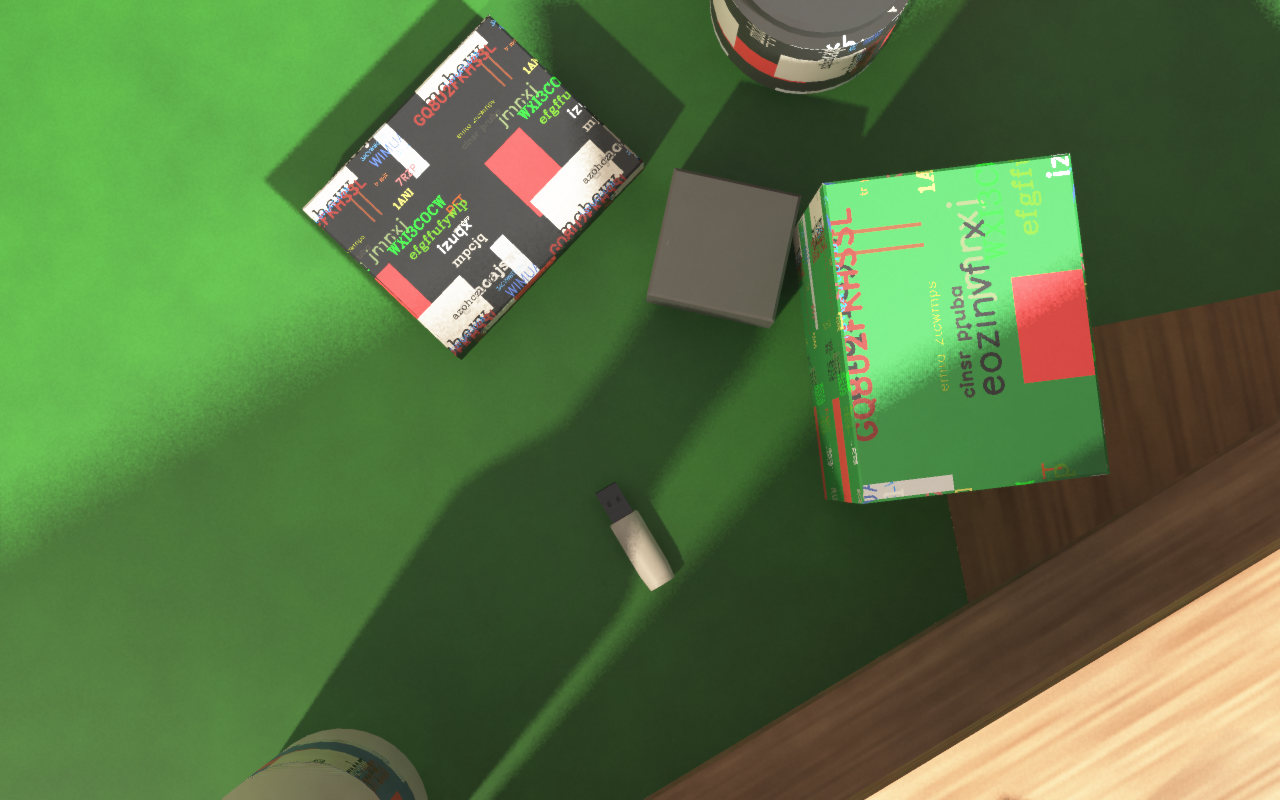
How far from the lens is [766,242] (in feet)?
3.103

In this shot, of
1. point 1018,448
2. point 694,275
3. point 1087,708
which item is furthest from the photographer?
point 694,275

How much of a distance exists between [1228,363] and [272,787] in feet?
1.200

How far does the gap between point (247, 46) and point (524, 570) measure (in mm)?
204

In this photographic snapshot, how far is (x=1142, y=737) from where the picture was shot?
27.44 inches

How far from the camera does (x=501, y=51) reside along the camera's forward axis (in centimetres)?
96.2

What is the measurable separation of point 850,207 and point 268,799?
239 millimetres

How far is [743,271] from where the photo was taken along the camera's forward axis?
945mm

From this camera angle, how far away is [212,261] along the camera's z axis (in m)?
0.989

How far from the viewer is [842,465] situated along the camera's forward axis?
0.880m

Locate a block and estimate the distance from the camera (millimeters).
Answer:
[723,248], 946 millimeters

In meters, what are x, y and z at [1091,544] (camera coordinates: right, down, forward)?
(0.152, 0.049, 0.968)

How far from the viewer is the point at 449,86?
962 millimetres

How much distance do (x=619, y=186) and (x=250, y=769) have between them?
236mm

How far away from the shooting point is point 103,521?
3.236 ft

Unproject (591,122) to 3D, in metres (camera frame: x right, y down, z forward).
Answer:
(-0.016, -0.093, 0.962)

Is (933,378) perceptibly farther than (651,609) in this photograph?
No

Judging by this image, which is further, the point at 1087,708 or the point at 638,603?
the point at 638,603
